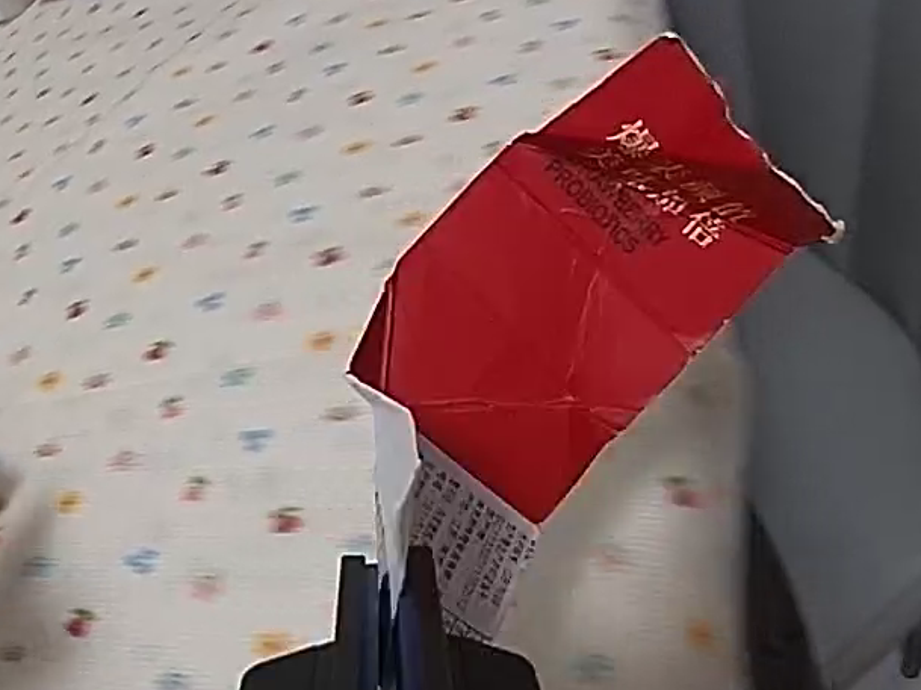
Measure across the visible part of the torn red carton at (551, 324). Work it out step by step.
Actual size: about 4.3 cm
Edge pixels: (431, 223), (646, 404)
Apparent size = sqrt((646 - 431)^2 + (404 - 223)^2) = 281 px
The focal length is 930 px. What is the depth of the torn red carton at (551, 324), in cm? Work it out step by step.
Distance from the camera = focal length * actual size / apparent size = 930 * 4.3 / 281 = 14.2 cm
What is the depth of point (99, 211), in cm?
33.4
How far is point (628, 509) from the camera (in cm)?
18.5
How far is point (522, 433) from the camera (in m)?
0.14
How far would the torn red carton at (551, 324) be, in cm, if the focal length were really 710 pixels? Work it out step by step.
Distance from the camera = focal length * actual size / apparent size = 710 * 4.3 / 281 = 10.9 cm
